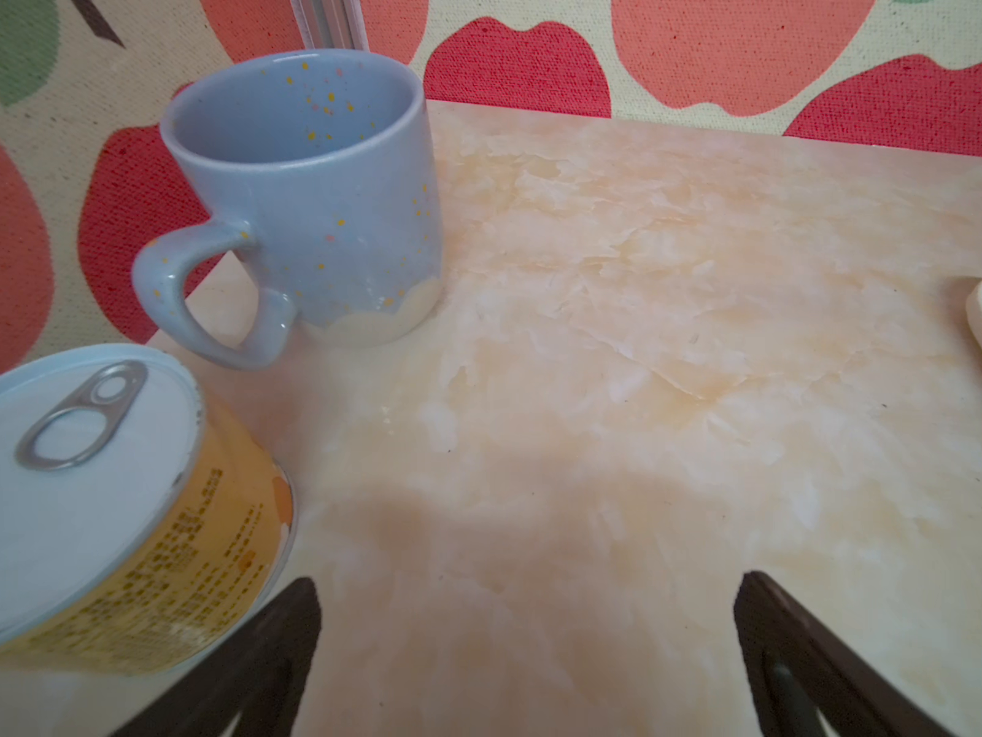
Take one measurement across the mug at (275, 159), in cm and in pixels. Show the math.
Actual size ≈ 10.3 cm
Edges: (263, 57), (295, 320)
Apparent size = √((295 − 263)² + (320 − 57)²) = 265 px
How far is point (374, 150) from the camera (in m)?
0.136
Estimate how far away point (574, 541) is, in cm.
15.3
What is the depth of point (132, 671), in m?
0.121
